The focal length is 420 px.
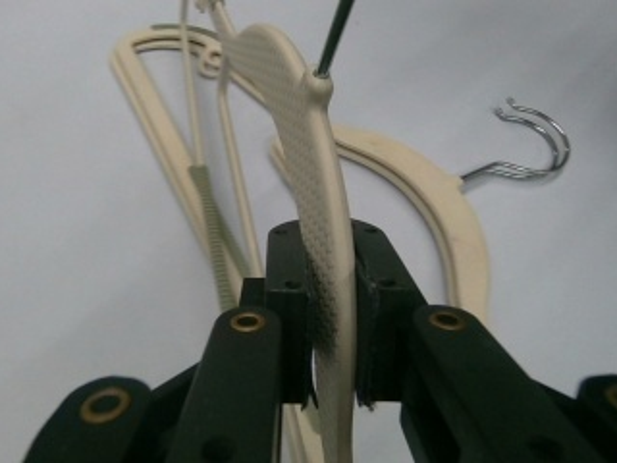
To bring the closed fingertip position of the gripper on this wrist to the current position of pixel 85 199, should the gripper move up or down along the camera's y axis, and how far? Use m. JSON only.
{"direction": "up", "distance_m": 0.025}

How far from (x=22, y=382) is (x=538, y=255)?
253mm

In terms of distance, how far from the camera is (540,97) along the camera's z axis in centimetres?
27.5

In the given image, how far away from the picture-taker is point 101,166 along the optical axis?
236 mm

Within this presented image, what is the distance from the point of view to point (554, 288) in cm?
21.0

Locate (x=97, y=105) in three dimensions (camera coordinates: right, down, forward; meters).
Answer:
(-0.136, -0.081, 0.259)

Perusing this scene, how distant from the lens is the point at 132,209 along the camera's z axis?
0.22 meters

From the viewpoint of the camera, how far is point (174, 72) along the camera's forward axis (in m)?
0.28

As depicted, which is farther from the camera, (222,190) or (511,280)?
(222,190)

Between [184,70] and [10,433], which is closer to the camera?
[10,433]

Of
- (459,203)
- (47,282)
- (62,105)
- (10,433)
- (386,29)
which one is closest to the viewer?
(10,433)

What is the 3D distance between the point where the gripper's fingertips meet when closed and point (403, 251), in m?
0.11

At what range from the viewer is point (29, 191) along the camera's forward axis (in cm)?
22.5

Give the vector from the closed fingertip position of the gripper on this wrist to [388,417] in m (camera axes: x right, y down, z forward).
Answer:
(0.032, 0.070, 0.063)

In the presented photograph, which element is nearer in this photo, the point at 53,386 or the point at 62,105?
the point at 53,386

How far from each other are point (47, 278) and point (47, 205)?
0.05 metres

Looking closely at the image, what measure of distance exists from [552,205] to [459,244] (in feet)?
0.21

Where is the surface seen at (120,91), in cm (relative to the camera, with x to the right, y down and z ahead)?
(-12.4, -9.2, 26.5)

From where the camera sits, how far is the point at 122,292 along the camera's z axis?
199 mm

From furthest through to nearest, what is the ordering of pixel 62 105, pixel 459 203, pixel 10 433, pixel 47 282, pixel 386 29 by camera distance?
pixel 386 29
pixel 62 105
pixel 459 203
pixel 47 282
pixel 10 433

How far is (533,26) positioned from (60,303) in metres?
0.35

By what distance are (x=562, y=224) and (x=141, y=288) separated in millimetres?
219

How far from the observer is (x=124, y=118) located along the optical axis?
0.835 ft

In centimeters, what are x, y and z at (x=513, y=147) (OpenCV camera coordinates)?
(12.0, -4.9, 25.4)

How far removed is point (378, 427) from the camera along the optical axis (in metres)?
0.17

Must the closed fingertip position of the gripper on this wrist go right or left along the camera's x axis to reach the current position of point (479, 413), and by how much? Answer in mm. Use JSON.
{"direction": "right", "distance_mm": 18}

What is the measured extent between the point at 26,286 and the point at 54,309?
0.02 metres
